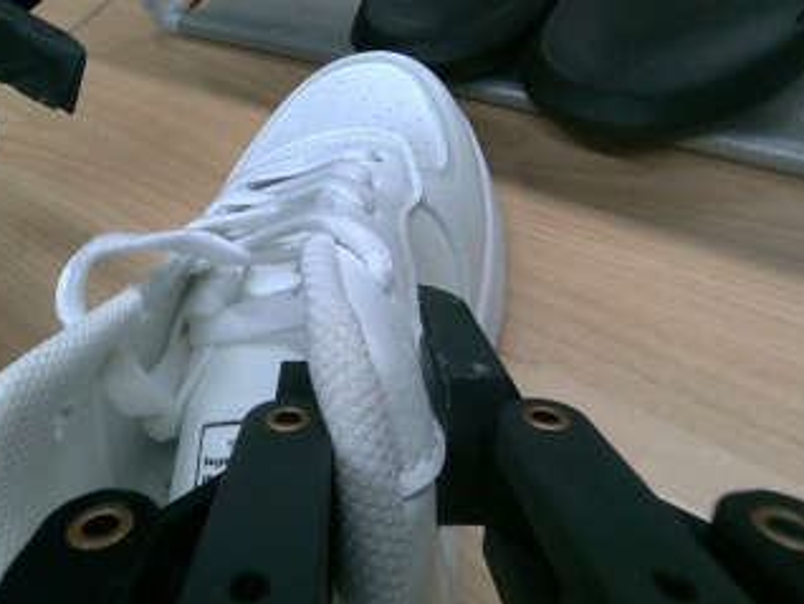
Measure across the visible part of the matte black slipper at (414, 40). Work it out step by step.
Physical size ≈ 7.4 cm
Edges: (352, 40), (524, 40)
Apparent size = 524 - 352 = 172 px
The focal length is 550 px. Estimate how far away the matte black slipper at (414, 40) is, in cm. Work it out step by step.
Distance = focal length * physical size / apparent size = 550 * 7.4 / 172 = 23.7 cm
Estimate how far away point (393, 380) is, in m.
0.079
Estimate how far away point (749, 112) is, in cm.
20.2
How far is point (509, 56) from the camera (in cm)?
22.5
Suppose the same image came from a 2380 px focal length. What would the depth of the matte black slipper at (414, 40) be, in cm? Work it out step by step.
Distance = focal length * physical size / apparent size = 2380 * 7.4 / 172 = 102.4 cm
